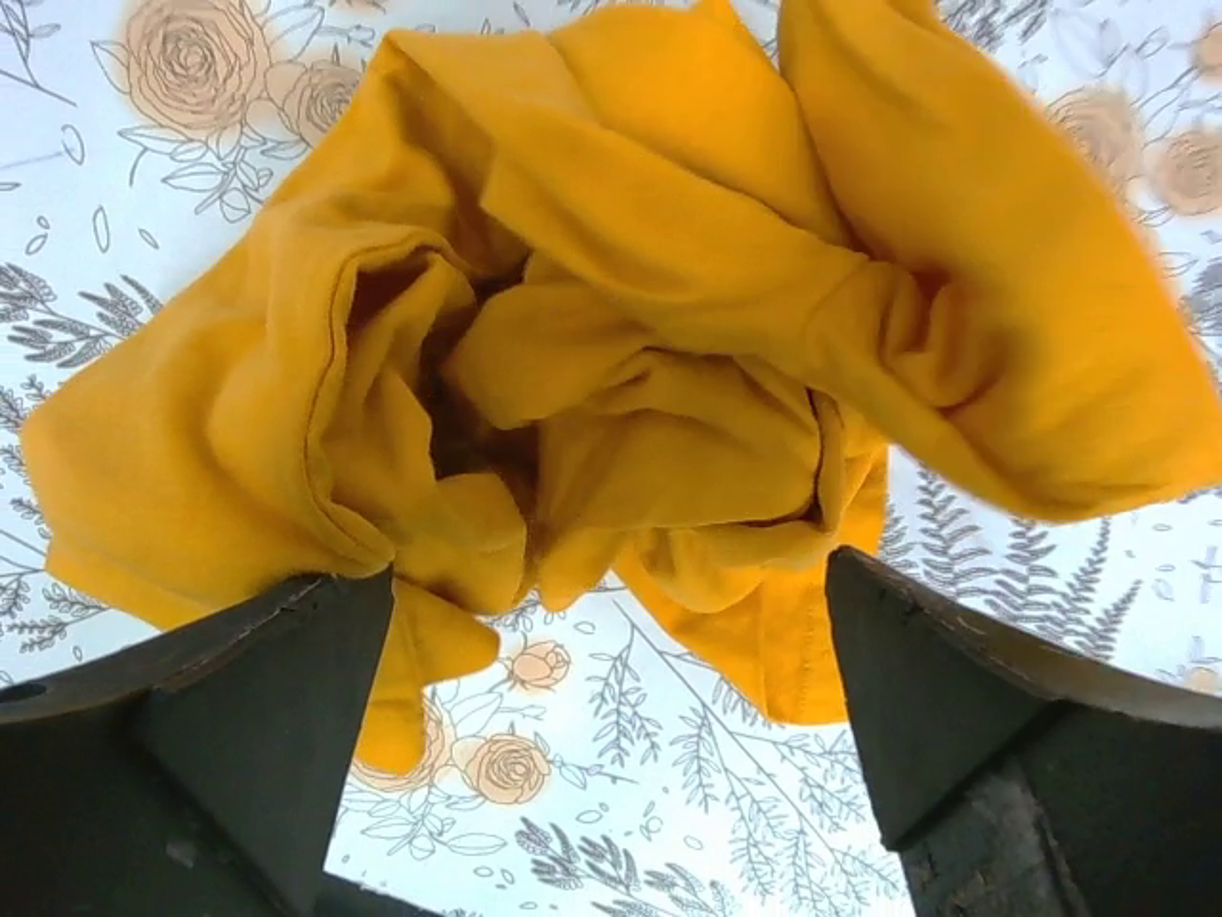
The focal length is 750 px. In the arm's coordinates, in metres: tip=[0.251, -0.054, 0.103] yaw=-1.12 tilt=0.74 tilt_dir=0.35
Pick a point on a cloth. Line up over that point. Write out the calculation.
Cloth: at (757, 297)
Spot straight below the gripper: (596, 536)
Error right in the image ~ 0.028 m
Error up in the image ~ 0.052 m
Image right, in the arm's axes = (cos(yaw), sin(yaw)) = (cos(-1.12), sin(-1.12)) = (0.436, -0.900)
Image up, in the arm's axes = (-sin(yaw), cos(yaw)) = (0.900, 0.436)
Move = error right * image right + error up * image up = 0.028 * (0.436, -0.900) + 0.052 * (0.900, 0.436) = (0.059, -0.003) m
Goal = tip + move = (0.251, -0.054) + (0.059, -0.003) = (0.310, -0.057) m
Length of the move = sqrt(0.059**2 + (-0.003)**2) = 0.059 m
Lined up to begin with (within 0.02 m)? 0.059 >= 0.02, so no
